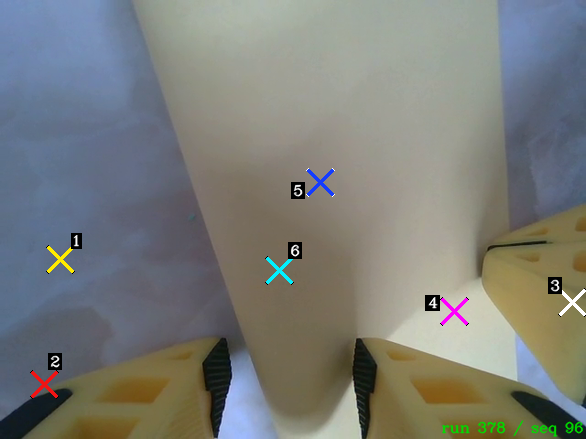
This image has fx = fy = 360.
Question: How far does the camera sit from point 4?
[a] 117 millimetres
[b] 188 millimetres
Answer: [a]

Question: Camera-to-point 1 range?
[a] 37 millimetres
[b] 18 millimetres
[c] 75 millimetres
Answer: [c]

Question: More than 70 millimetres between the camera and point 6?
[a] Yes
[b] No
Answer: [a]

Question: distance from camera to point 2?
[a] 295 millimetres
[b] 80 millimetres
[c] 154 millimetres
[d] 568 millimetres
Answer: [b]

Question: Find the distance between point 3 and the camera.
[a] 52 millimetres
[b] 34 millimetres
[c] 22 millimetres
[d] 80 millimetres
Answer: [d]

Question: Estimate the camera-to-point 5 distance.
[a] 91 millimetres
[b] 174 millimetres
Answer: [a]

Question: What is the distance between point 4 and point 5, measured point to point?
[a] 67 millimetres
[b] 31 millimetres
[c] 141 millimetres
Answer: [a]

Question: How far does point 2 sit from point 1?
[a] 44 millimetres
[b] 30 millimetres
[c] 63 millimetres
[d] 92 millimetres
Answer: [b]

